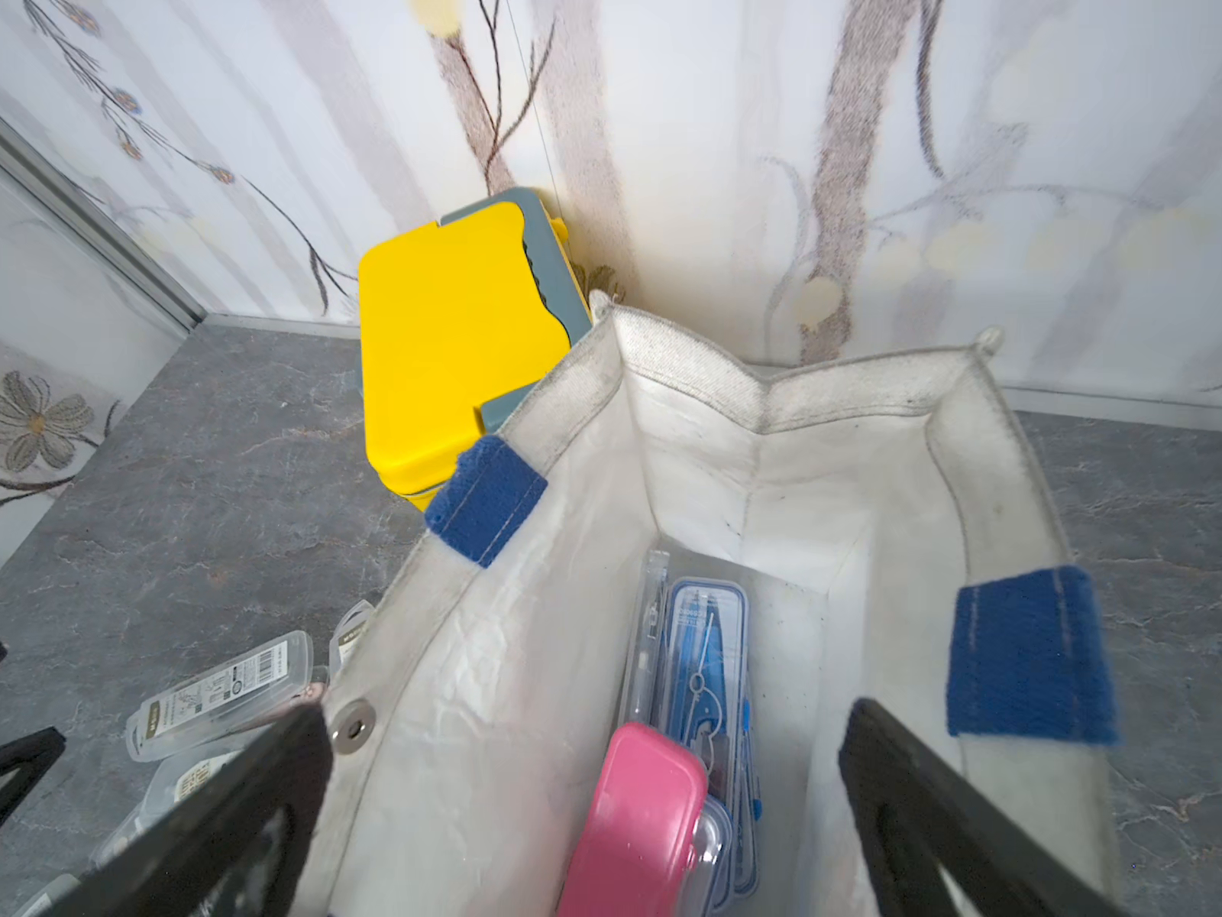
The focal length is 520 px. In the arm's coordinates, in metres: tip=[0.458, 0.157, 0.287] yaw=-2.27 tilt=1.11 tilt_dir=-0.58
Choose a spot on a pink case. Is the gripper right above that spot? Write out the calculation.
Pink case: pixel (641, 818)
Going straight down, the gripper lands at: (670, 808)
Offset right in the picture ≈ -0.014 m
Offset up in the picture ≈ -0.003 m
Picture right, in the arm's axes = (cos(yaw), sin(yaw)) = (cos(-2.27), sin(-2.27)) = (-0.644, -0.765)
Picture up, in the arm's axes = (-sin(yaw), cos(yaw)) = (0.765, -0.644)
Move = offset right × picture right + offset up × picture up = -0.014 × (-0.644, -0.765) + (-0.003) × (0.765, -0.644) = (0.007, 0.013) m
Goal = tip + move = (0.458, 0.157) + (0.007, 0.013) = (0.465, 0.170) m
Length of the move = √(0.007² + 0.013²) = 0.015 m
Lined up (within 0.02 m)? 0.015 < 0.02, so yes
